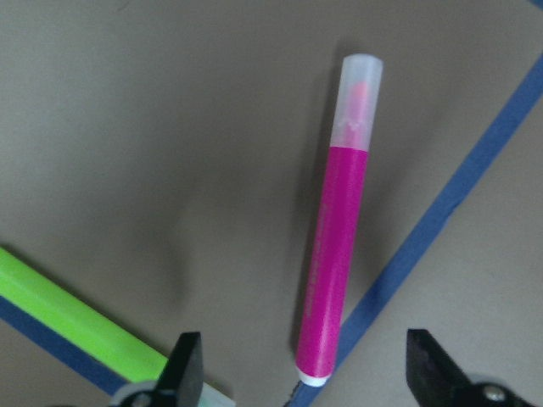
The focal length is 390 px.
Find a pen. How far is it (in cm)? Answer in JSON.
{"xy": [361, 69], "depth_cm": 15.5}
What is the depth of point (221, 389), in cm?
17.4
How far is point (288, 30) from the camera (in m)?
0.161
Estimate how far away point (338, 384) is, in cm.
17.2
